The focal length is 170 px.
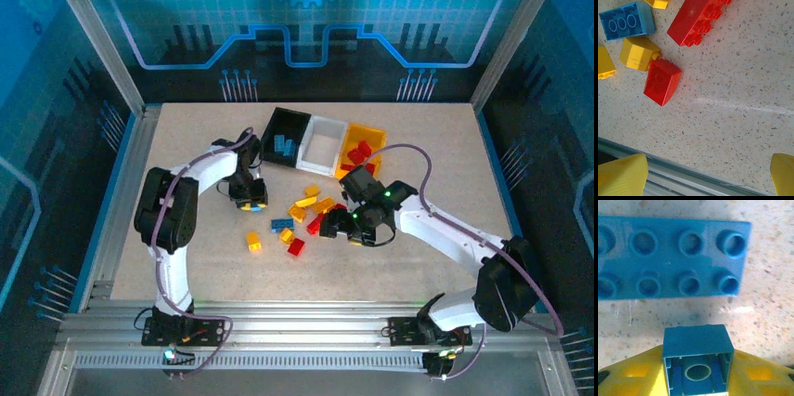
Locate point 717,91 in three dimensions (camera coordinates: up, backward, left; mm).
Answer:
(8, -193, -24)

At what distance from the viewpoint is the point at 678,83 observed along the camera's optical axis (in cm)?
21.5

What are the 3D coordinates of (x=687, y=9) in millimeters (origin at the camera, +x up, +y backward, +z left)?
(76, -144, 7)

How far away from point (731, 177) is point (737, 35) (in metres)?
0.19

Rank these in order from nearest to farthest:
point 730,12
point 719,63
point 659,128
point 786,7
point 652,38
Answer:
1. point 786,7
2. point 730,12
3. point 719,63
4. point 652,38
5. point 659,128

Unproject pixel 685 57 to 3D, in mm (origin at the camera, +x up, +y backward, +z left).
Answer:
(47, -197, 12)

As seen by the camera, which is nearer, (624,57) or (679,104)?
(624,57)

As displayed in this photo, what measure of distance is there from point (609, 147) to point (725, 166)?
0.28 meters

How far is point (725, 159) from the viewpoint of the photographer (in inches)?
8.79

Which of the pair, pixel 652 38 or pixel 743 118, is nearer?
pixel 743 118

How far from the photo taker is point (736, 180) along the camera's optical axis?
0.746 feet

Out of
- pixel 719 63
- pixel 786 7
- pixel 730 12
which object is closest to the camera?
pixel 786 7

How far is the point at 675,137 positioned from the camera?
0.25 meters

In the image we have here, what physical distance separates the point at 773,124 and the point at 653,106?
16.6 centimetres

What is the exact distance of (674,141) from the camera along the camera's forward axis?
0.849ft

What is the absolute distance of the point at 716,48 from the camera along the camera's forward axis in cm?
17.6

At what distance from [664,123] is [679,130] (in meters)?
0.03

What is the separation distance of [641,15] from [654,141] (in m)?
0.19

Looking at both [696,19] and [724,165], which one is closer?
[696,19]

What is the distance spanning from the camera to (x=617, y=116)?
30.7 cm

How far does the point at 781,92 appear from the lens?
6.27 inches

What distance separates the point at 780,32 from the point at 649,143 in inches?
9.96

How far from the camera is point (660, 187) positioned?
0.33 meters
